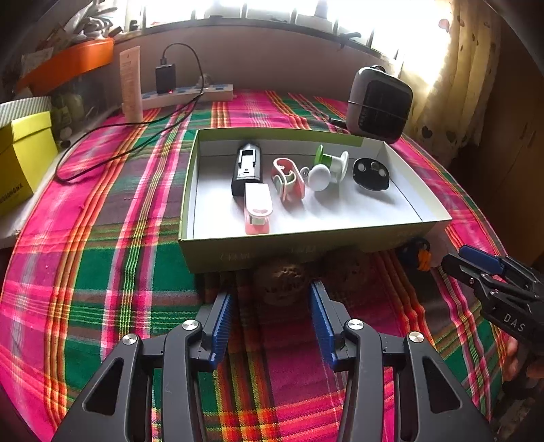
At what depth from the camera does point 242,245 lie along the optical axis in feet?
0.370

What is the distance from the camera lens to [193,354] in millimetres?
64

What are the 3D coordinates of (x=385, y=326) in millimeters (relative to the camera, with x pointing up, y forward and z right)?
(-66, 119, 79)

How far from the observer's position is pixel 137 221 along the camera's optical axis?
15.0 cm

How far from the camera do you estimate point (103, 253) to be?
12.5cm

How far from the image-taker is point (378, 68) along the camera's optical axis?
0.267 metres

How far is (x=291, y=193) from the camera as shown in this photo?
180mm

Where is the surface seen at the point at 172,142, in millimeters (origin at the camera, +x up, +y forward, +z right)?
(113, 231, -128)

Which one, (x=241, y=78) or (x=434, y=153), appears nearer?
(x=241, y=78)

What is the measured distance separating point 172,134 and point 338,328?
30.0cm

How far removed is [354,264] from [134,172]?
23.0 cm

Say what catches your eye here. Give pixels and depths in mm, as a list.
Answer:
- plaid tablecloth (102, 272): 116 mm
- brown knobbly ball (282, 282): 108 mm
- open box (306, 238): 119 mm

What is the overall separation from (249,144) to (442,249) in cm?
21.8

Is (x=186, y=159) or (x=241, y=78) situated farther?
(x=241, y=78)

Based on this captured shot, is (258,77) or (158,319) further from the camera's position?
(258,77)

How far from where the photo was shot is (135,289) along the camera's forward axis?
11.5cm

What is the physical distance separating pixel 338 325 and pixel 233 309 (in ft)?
0.219

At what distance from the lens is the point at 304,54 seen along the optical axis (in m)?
0.439
